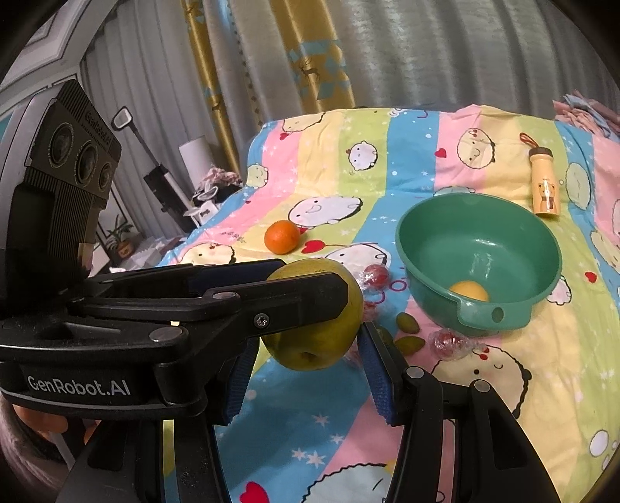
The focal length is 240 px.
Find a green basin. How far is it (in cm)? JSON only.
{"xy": [453, 238], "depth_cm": 30.7}
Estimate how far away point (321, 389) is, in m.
0.21
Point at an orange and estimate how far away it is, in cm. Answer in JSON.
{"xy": [283, 235], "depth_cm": 40.4}
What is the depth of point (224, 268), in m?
0.13
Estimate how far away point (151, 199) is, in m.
1.66
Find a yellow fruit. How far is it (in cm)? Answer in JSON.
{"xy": [468, 289], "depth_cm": 19.2}
